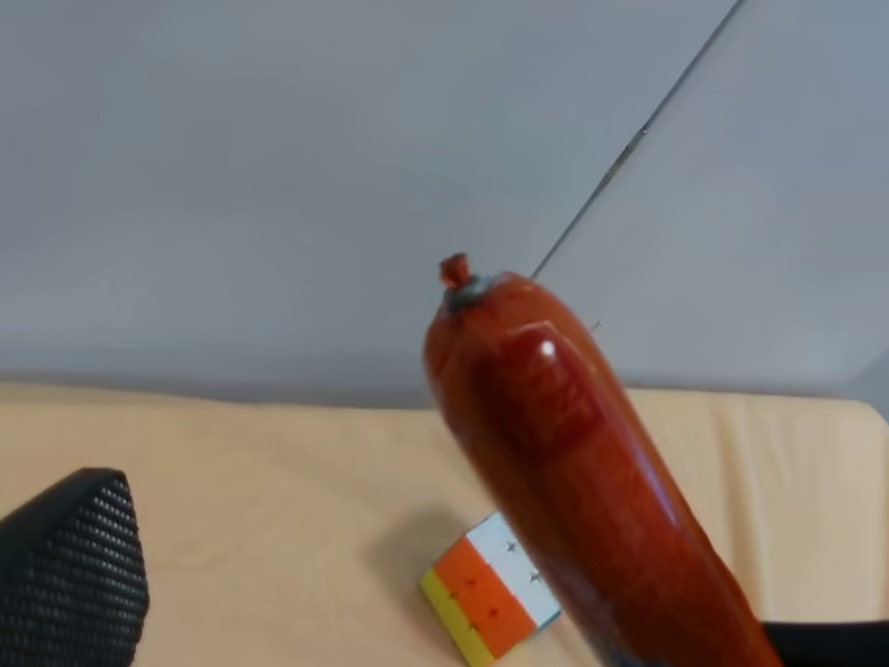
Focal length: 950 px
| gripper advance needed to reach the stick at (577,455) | 26 millimeters. |
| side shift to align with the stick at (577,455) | 8 millimeters right. |
